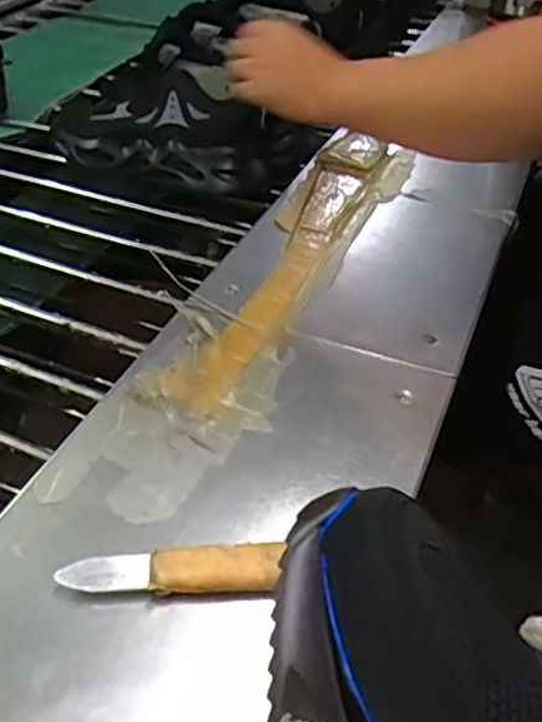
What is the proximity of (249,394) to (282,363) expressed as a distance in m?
0.044

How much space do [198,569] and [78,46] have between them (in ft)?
3.724

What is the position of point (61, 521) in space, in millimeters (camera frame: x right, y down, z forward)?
(-133, 102, 464)

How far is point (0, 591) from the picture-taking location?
1.399 ft

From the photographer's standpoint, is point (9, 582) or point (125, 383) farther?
point (125, 383)

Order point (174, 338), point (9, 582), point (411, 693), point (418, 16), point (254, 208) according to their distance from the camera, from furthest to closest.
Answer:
point (418, 16) → point (254, 208) → point (174, 338) → point (9, 582) → point (411, 693)

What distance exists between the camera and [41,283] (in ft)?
2.382

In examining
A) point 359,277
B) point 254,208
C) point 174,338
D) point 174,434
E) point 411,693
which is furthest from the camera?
point 254,208

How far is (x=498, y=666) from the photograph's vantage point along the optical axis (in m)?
0.262

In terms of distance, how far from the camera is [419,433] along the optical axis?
0.521m

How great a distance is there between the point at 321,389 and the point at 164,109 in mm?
431

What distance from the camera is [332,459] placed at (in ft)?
1.658

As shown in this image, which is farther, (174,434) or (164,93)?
(164,93)

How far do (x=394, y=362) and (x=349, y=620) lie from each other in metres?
0.337

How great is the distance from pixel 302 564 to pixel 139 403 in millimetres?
296

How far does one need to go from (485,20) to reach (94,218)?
0.733 m

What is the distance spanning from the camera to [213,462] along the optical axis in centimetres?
49.8

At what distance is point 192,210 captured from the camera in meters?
0.811

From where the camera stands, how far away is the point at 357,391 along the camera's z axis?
1.832 ft

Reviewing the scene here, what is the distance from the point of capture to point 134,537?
1.484 feet

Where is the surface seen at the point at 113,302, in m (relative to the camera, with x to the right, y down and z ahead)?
(-0.154, -0.058, 0.700)

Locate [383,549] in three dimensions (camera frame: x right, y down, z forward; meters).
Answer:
(0.041, 0.068, 0.270)

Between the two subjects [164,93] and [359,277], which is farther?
[164,93]
